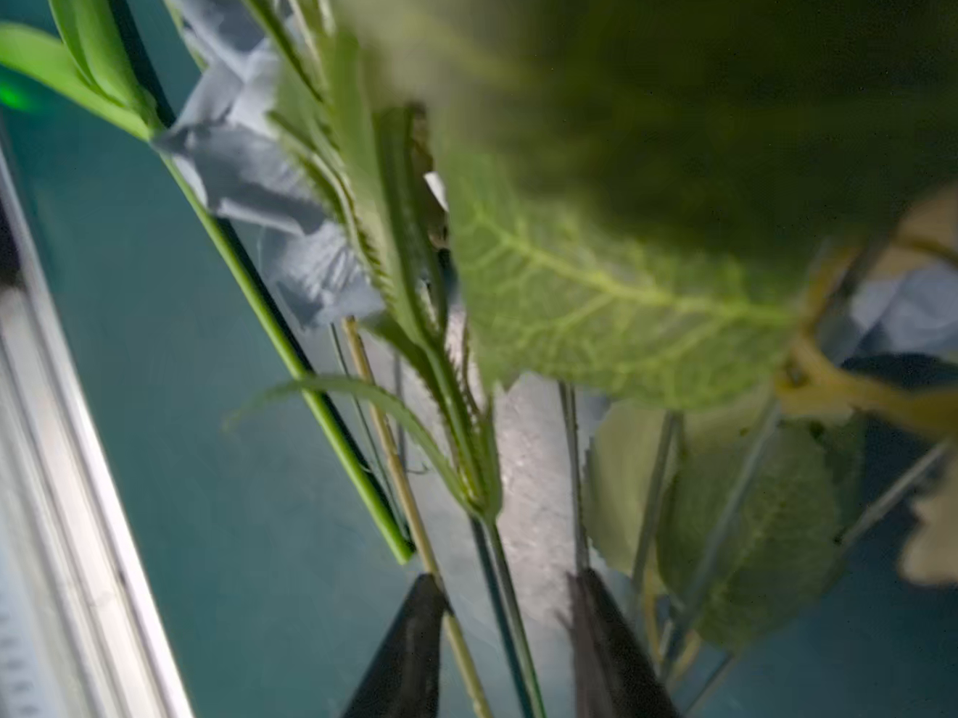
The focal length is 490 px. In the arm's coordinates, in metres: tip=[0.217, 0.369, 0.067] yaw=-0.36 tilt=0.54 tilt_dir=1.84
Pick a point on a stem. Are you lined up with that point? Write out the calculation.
Stem: at (455, 635)
Going straight down, the gripper lands at: (559, 507)
Offset right in the picture ≈ -0.035 m
Offset up in the picture ≈ -0.046 m
Picture right, in the arm's axes = (cos(yaw), sin(yaw)) = (cos(-0.36), sin(-0.36)) = (0.936, -0.352)
Picture up, in the arm's axes = (-sin(yaw), cos(yaw)) = (0.352, 0.936)
Move = offset right × picture right + offset up × picture up = -0.035 × (0.936, -0.352) + (-0.046) × (0.352, 0.936) = (-0.049, -0.031) m
Target = tip + move = (0.217, 0.369) + (-0.049, -0.031) = (0.168, 0.338) m
Length of the move = √((-0.049)² + (-0.031)²) = 0.058 m
Lined up (within 0.02 m)? 0.058 ≥ 0.02, so no
